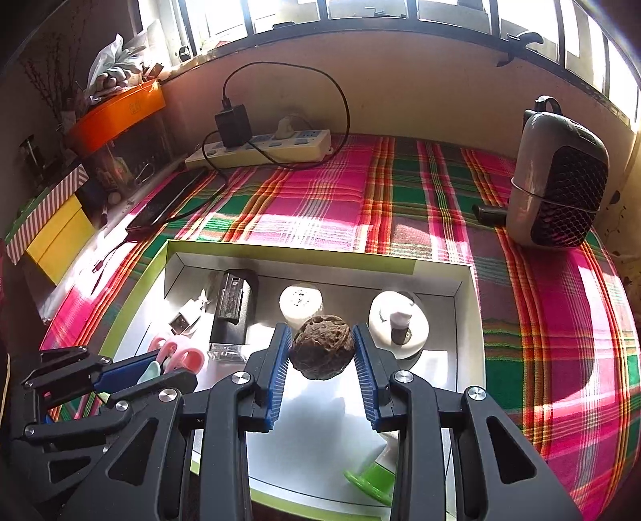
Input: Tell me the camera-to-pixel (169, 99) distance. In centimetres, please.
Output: 37.8 centimeters
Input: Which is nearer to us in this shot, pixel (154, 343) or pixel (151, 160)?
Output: Pixel (154, 343)
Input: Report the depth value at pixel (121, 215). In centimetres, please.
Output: 34.9 centimeters
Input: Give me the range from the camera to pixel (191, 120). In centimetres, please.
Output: 42.5 centimeters
